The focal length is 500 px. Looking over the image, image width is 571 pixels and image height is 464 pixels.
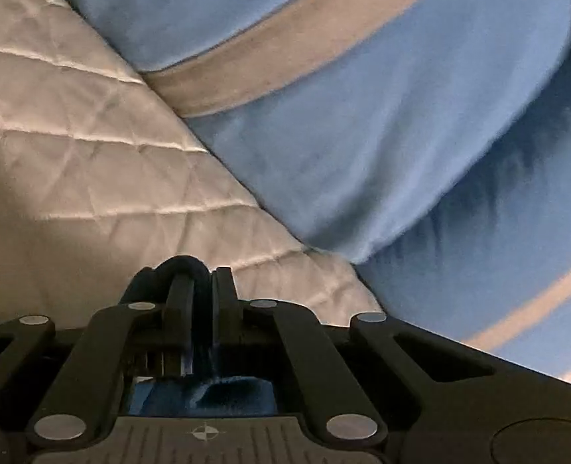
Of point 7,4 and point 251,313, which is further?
point 7,4

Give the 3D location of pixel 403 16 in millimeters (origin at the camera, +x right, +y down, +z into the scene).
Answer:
(71, -119, 258)

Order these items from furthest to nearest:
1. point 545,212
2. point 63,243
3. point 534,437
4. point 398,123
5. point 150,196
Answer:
1. point 545,212
2. point 398,123
3. point 150,196
4. point 63,243
5. point 534,437

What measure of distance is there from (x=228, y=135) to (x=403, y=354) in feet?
0.787

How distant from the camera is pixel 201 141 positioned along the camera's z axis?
31.6 cm

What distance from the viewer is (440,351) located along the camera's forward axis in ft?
0.294

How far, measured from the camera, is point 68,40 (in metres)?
0.238

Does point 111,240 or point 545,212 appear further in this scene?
point 545,212

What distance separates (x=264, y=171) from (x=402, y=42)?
12.3 cm

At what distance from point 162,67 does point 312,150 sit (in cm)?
10.6

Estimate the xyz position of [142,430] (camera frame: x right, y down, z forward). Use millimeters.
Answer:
(-19, 28, 63)

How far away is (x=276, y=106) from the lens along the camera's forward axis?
11.21 inches

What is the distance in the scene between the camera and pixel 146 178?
0.266 metres

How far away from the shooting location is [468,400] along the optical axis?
7.2 centimetres

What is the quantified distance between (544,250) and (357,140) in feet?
0.812

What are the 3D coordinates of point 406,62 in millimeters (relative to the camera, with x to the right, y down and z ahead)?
(75, -99, 278)

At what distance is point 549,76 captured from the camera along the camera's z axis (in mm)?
368

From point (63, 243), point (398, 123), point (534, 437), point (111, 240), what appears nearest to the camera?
point (534, 437)

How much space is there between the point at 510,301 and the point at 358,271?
0.549ft

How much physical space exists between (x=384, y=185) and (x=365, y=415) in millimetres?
280

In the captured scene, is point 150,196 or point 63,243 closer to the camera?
point 63,243

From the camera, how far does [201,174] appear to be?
1.014 ft

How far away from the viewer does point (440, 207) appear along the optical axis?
1.305 ft
